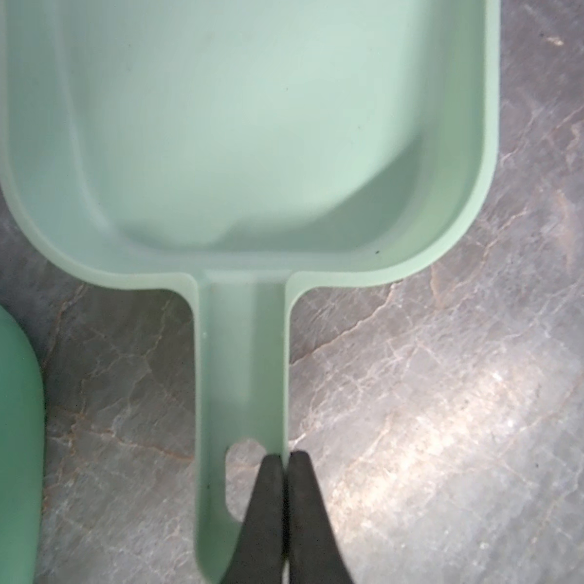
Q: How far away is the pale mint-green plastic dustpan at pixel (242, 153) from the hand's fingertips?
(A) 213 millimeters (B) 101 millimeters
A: B
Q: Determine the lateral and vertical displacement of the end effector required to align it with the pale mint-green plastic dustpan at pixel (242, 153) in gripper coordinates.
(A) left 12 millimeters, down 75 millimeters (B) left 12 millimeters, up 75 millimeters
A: B
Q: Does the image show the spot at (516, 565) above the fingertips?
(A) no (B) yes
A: A
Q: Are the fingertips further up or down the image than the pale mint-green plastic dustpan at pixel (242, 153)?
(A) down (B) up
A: A
